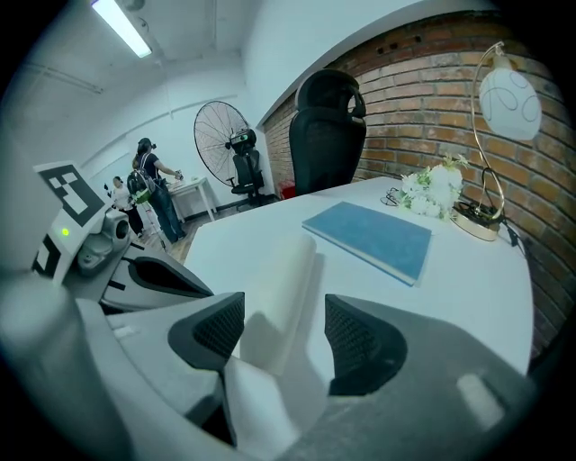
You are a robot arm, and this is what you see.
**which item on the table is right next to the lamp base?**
The bunch of white flowers is next to the lamp base.

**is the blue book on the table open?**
No, the blue book is closed.

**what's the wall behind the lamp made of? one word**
Brick

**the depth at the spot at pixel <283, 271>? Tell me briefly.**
Approximately 131 millimeters.

